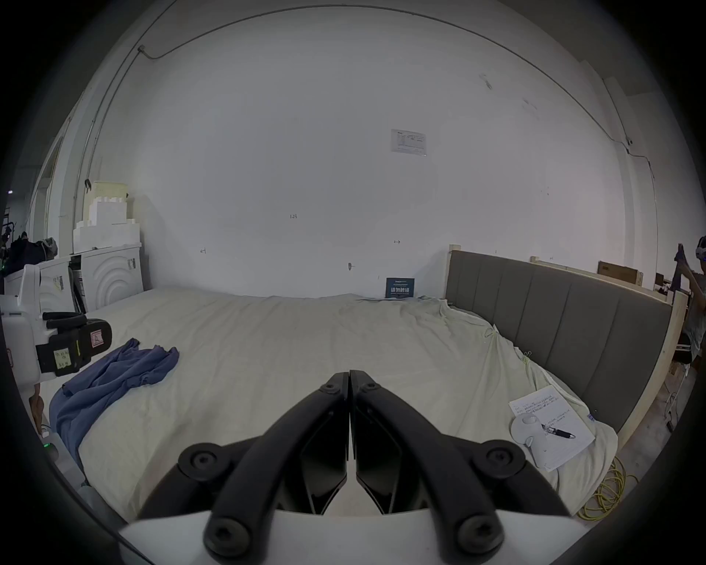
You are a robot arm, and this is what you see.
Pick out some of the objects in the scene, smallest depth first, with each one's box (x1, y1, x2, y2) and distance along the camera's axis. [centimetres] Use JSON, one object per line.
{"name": "white paper sheet", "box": [391, 129, 427, 156], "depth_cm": 107.0}
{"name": "dark blue sign", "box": [385, 278, 414, 298], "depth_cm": 125.6}

